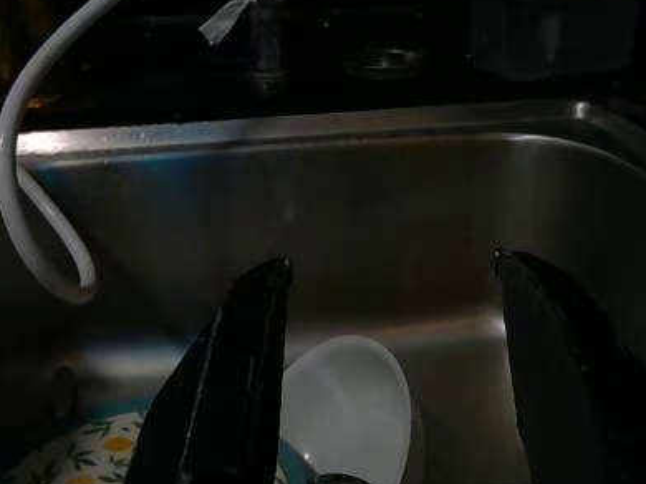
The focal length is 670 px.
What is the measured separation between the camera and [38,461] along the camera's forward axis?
0.488 meters

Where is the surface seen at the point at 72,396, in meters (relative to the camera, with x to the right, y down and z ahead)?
(-0.207, 0.127, 0.576)

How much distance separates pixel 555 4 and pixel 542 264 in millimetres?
508

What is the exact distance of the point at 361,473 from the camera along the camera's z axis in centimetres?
47.0

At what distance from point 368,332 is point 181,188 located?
206mm

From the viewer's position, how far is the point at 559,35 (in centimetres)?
55.8

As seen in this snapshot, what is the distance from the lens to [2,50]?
527 mm

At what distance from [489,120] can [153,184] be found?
28.1 cm

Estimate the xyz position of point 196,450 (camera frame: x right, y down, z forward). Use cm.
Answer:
(-1.3, 2.1, 7.1)

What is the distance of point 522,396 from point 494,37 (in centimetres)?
52.9

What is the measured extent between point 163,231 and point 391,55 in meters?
0.253

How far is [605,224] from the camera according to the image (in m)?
0.507

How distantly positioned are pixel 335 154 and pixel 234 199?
9.0 centimetres

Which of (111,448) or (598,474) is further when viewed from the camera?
(111,448)

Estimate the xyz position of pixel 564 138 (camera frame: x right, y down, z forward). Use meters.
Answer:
(0.194, -0.083, 0.533)

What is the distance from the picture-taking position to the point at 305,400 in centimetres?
51.7

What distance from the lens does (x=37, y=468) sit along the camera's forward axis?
482 millimetres

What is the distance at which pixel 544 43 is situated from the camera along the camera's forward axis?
1.835 feet

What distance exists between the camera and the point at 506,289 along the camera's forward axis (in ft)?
0.370

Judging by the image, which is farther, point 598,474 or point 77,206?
point 77,206
